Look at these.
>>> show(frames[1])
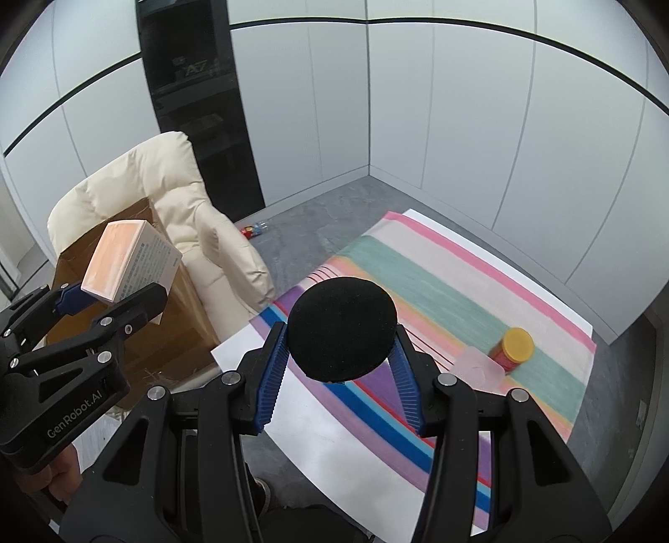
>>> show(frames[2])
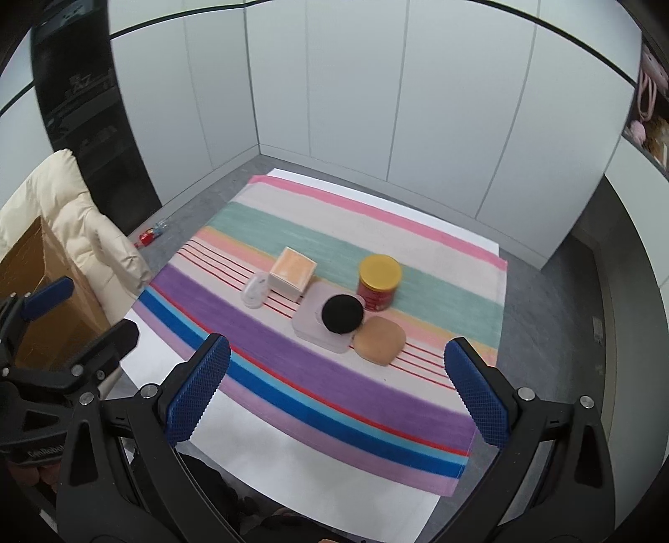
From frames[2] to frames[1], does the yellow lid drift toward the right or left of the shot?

Right.

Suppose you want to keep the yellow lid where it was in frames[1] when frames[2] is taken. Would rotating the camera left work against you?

No.

